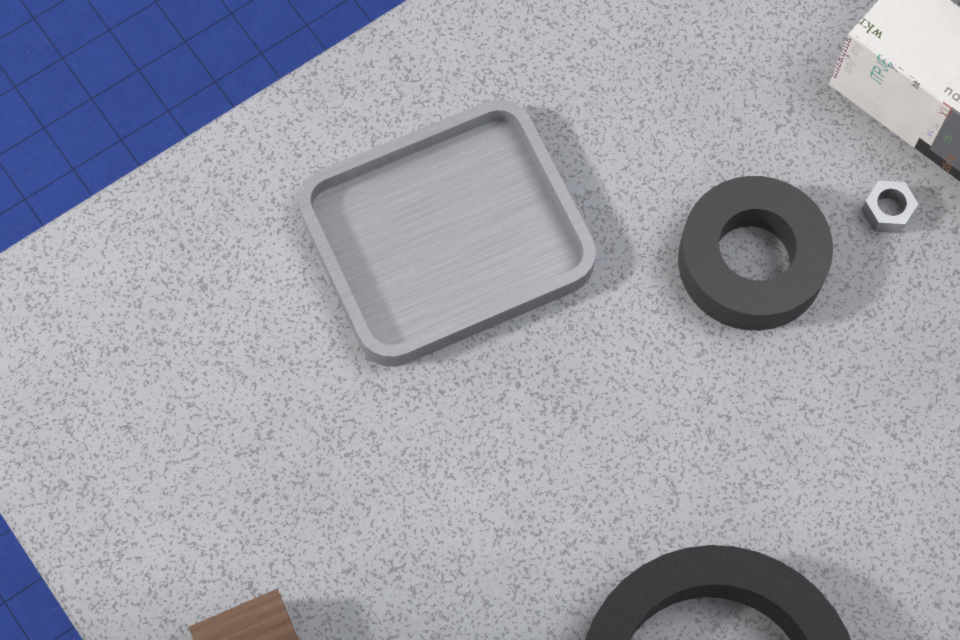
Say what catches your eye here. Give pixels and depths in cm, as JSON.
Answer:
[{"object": "tray", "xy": [446, 232], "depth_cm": 83.1}]

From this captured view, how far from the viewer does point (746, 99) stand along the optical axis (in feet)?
2.812

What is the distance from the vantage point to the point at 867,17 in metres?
0.818

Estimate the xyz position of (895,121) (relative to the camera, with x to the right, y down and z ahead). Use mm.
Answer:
(178, -85, 843)

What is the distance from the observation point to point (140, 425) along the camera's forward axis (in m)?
0.804

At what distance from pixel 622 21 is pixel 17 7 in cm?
105.7

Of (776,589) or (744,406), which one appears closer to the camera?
(776,589)

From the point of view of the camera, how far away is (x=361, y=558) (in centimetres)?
78.6

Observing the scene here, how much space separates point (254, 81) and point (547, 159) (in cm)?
98.0

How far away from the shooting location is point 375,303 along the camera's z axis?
82.0cm

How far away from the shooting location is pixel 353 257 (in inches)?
32.55

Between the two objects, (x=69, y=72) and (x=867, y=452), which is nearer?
(x=867, y=452)

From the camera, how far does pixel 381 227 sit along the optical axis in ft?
2.728

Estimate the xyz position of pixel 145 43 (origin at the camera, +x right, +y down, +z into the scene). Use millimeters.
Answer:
(-303, -250, 1785)

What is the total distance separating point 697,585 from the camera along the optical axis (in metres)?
0.759

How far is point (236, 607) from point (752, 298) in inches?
9.51

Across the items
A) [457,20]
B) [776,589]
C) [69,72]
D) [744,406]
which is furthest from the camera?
[69,72]

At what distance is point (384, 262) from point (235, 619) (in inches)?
6.51
